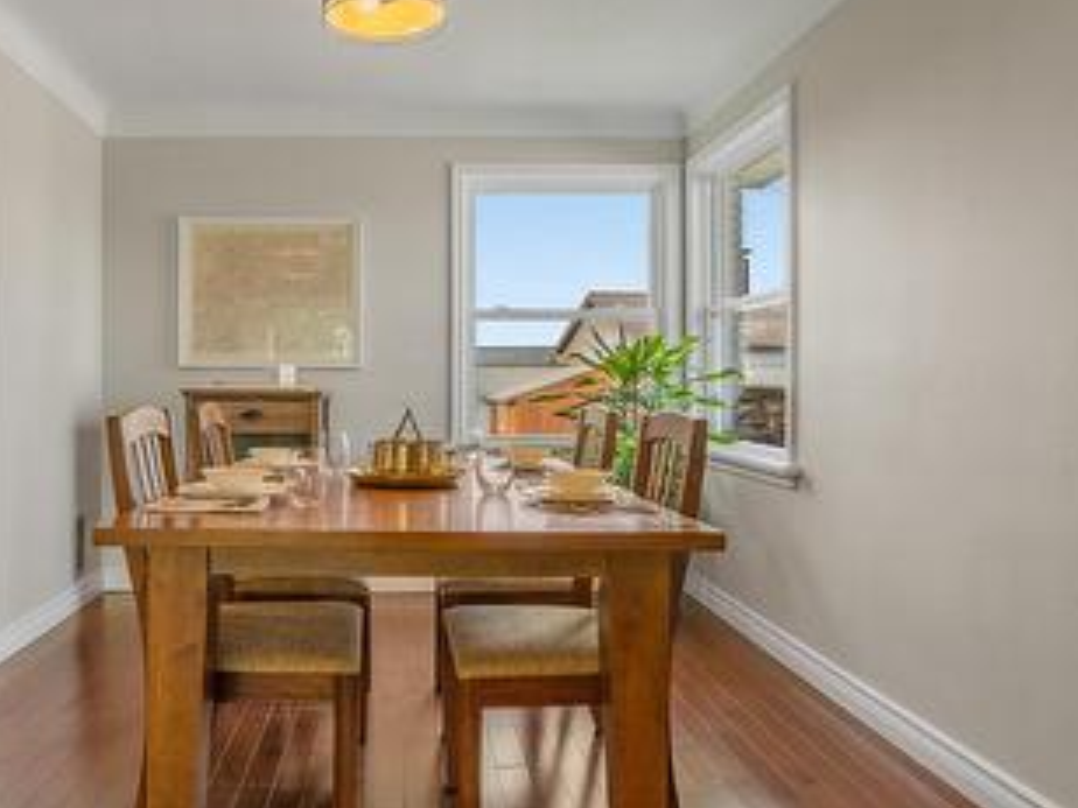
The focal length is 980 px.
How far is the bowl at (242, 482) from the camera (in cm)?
217.8
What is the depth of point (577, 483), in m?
2.111
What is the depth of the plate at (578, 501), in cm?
209.8
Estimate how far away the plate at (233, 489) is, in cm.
210.5
